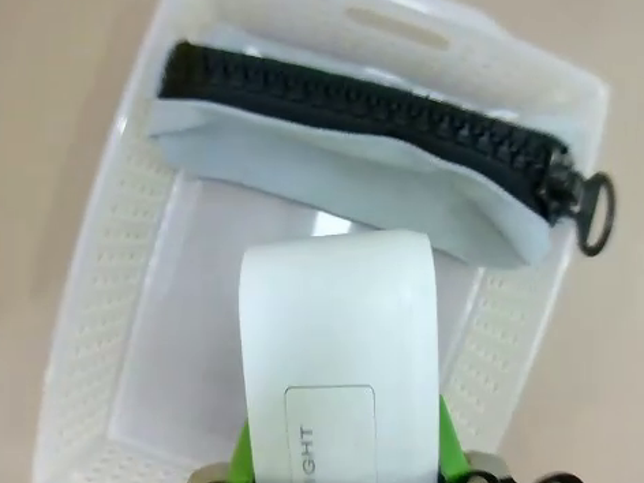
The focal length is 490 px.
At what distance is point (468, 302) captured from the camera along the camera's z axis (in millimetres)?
283

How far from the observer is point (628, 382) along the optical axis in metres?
0.29

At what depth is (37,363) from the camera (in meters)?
0.28

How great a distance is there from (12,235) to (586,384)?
1.293 ft

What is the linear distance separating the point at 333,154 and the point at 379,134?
0.03 meters

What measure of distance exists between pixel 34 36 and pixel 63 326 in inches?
8.54

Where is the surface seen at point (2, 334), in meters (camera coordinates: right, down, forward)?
(-0.218, 0.060, 0.284)

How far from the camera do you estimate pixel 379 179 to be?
217mm

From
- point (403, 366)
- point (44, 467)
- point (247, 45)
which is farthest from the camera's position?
point (247, 45)

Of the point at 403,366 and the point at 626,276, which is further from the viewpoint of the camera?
the point at 626,276

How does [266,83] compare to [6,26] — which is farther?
[6,26]

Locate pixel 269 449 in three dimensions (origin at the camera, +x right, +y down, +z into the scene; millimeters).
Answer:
(-12, 48, 108)

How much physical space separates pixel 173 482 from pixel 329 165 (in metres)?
0.20

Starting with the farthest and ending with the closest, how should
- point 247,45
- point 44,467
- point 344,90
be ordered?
point 247,45, point 44,467, point 344,90

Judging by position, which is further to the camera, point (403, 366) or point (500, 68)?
point (500, 68)

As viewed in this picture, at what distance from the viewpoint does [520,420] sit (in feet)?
0.94

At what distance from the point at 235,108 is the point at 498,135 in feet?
0.33

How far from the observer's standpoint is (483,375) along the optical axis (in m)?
0.24

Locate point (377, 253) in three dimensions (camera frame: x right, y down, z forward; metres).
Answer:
(0.012, 0.002, 0.109)

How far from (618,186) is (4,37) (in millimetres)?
438

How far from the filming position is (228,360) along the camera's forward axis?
284 mm

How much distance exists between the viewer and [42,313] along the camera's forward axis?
0.28 meters

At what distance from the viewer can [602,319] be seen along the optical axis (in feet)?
0.94
